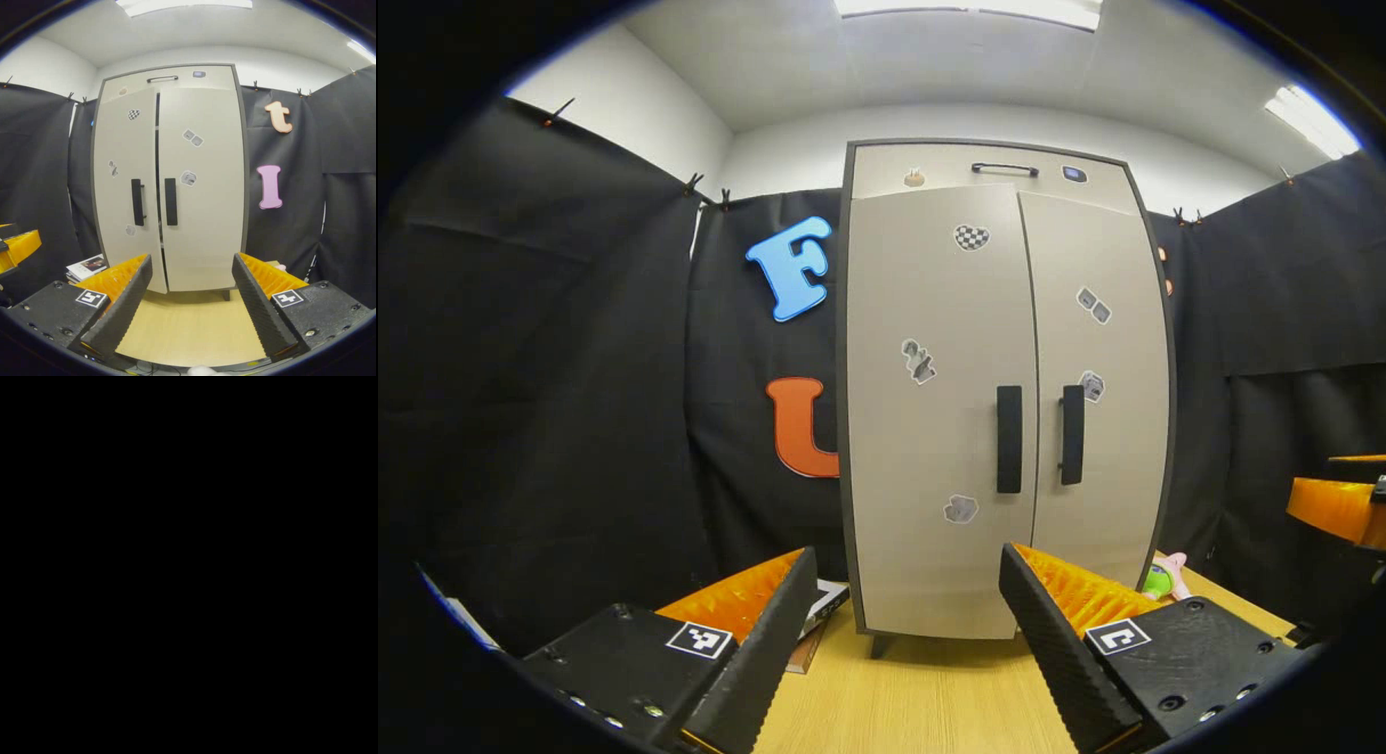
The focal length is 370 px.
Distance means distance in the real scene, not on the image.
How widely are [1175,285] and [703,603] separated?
126.8 cm

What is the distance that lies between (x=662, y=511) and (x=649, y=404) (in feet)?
0.995

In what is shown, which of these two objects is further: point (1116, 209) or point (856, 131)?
point (856, 131)

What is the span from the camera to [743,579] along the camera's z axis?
105 mm

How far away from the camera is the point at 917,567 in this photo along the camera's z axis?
1.418 feet

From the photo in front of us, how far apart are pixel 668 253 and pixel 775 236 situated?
306 mm

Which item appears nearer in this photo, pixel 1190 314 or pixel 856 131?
pixel 1190 314

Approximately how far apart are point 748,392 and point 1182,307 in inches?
50.92

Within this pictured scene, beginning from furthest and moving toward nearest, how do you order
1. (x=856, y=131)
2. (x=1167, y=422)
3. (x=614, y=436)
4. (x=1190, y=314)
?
1. (x=856, y=131)
2. (x=1190, y=314)
3. (x=614, y=436)
4. (x=1167, y=422)

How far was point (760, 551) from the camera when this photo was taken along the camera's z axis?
0.885 metres

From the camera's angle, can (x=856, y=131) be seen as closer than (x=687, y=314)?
No

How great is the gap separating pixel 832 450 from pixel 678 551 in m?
0.541

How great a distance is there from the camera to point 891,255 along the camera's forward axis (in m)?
0.446

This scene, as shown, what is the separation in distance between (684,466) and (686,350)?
1.146 ft

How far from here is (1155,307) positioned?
40.4cm

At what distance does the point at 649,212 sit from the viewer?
2.284 feet

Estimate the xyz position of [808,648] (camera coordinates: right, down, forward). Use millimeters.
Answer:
(-161, 586, 507)

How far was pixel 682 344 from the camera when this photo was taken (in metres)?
0.859

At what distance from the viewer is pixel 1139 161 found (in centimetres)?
108.7

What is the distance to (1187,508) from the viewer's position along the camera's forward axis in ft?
2.603

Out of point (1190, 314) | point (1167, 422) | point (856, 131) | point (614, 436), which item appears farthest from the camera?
point (856, 131)

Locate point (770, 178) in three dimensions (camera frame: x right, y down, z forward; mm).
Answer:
(-474, -926, 1241)

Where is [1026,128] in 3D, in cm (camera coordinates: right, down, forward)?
(60.2, -129.1, 117.1)
